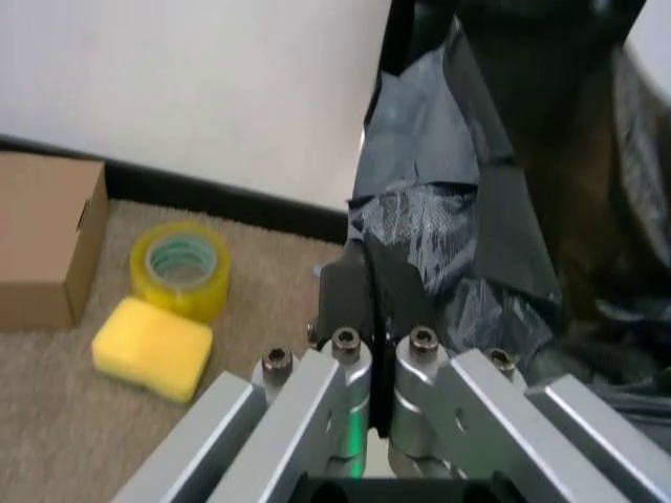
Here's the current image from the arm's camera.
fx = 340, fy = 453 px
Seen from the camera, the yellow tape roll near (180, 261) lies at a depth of 47.6 cm.
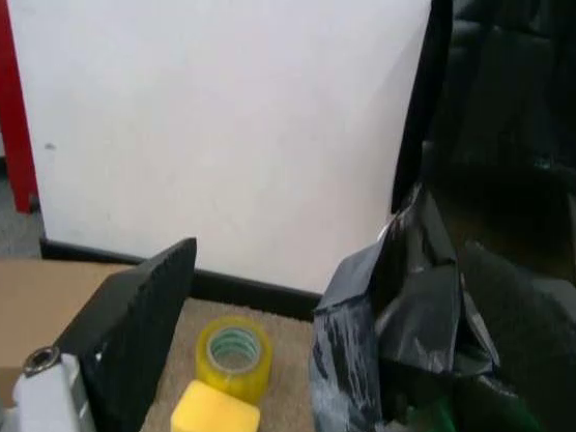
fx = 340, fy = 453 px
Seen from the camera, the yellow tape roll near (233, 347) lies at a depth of 57.7 cm.
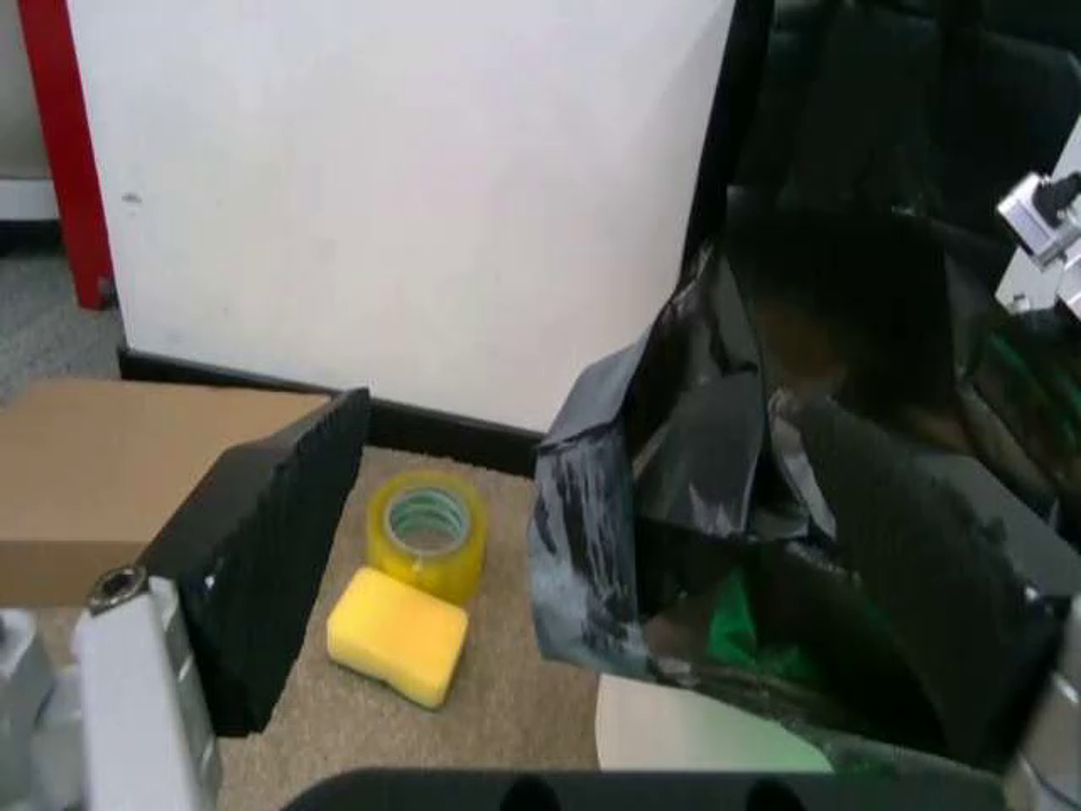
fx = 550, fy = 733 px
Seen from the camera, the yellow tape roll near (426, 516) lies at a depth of 59.3 cm.
